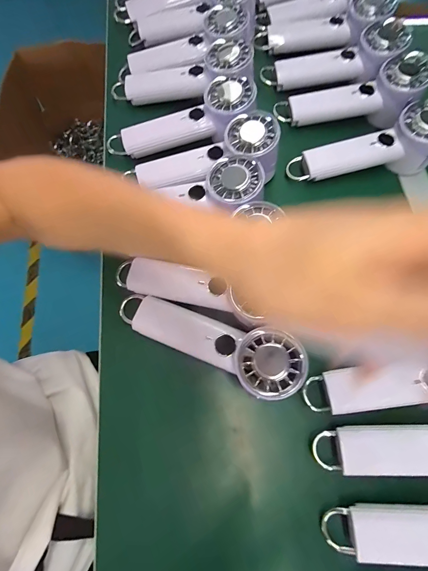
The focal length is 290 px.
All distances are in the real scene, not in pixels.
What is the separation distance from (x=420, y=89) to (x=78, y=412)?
0.591 metres

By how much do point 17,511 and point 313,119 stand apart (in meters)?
0.556

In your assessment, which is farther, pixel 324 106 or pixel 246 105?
pixel 324 106

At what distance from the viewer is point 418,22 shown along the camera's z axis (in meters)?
0.546

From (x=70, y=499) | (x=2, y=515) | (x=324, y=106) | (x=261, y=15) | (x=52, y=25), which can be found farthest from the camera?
(x=52, y=25)

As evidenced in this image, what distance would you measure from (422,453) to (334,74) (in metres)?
0.483

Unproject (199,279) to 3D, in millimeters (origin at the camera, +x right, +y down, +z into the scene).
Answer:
(-16, -6, 304)

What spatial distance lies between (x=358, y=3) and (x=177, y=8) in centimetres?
26.8

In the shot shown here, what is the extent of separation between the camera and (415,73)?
373 mm

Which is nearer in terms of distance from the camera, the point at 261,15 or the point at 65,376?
the point at 65,376

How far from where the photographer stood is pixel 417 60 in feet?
1.234

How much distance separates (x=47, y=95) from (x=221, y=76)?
949 mm

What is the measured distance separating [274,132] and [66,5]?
7.008 feet

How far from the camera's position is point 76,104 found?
1064mm

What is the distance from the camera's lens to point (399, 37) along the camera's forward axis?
1.268 ft

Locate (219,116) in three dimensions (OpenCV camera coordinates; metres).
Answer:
(0.007, -0.207, 0.358)

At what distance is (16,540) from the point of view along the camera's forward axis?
273 millimetres

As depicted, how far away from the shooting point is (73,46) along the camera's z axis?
850 millimetres

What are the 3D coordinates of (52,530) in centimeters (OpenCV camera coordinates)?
(-17.3, 26.2, 31.4)

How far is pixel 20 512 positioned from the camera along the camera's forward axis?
0.272m

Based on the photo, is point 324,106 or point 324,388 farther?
point 324,106

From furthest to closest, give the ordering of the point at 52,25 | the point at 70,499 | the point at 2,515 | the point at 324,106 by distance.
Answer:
the point at 52,25
the point at 324,106
the point at 70,499
the point at 2,515

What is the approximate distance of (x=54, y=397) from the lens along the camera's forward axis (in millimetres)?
372
